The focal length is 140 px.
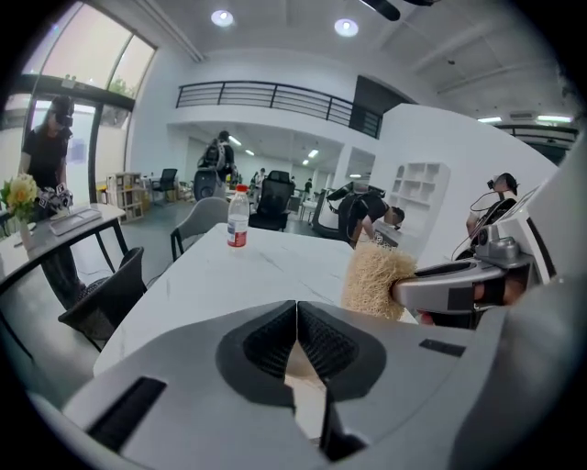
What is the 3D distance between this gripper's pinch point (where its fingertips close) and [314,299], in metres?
0.251

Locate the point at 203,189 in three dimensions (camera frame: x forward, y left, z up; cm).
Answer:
(145.2, 109.8, 53.3)

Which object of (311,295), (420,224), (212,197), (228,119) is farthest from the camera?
(228,119)

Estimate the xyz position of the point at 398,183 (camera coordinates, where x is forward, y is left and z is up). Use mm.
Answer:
(2188, -1964, 963)

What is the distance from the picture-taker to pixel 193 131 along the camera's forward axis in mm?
3469

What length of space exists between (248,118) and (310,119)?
1541mm

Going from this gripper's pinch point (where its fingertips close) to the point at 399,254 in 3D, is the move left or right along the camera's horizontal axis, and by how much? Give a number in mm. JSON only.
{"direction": "right", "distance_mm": 94}

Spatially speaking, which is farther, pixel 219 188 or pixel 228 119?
pixel 228 119

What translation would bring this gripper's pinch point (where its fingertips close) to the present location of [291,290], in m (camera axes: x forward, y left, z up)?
(0.235, 0.017, -0.094)

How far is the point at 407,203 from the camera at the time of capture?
79.15 inches

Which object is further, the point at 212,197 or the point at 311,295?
the point at 212,197

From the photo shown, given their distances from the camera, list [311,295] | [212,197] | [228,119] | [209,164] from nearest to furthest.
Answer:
[311,295] → [212,197] → [209,164] → [228,119]

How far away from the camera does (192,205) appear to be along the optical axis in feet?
10.539

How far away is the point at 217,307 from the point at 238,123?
13.618 feet

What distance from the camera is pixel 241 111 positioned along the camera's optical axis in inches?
104.79

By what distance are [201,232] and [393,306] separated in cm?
110.8

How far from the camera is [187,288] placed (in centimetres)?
25.9

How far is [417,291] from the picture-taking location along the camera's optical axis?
0.091m

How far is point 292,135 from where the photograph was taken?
11.184ft

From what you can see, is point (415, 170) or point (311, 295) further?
point (415, 170)

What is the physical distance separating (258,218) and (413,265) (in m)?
1.850

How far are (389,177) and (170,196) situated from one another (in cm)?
558.1

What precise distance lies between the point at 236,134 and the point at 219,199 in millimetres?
4419

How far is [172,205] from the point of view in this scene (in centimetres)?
286.6

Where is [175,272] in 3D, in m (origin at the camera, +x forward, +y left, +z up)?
(0.287, 0.306, -0.099)

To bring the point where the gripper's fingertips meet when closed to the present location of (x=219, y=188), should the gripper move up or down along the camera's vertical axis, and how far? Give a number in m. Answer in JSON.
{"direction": "up", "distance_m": 0.620}

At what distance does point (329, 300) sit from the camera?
336 mm
